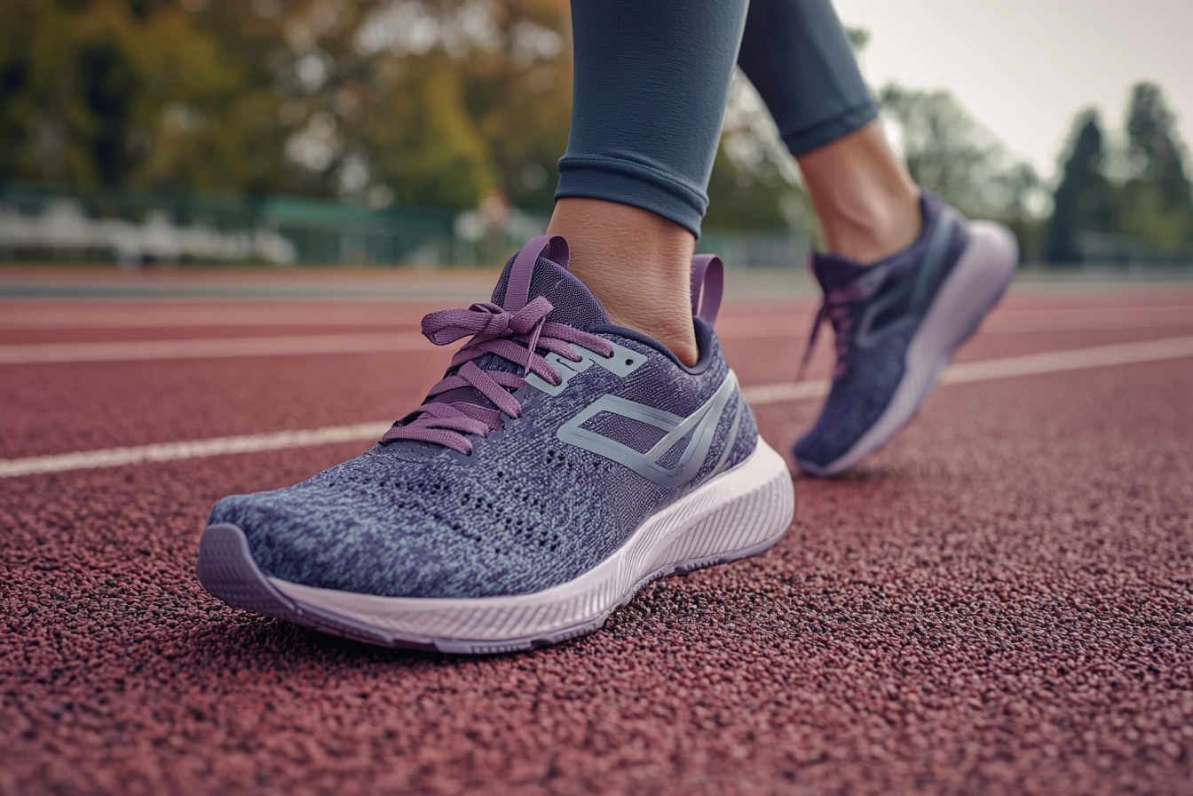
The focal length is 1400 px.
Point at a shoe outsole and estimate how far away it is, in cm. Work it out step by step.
Pixel: (501, 616)
Endpoints: (210, 592), (787, 525)
Apparent span = √((787 − 210)² + (592 − 525)²) = 581 px
Actual span ≈ 25.0 cm
Depth = focal length × actual span ÷ apparent span = 1400 × 25.0 ÷ 581 = 60.2 cm
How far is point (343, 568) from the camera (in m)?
0.564
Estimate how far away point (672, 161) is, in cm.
66.5
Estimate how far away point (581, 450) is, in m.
0.650
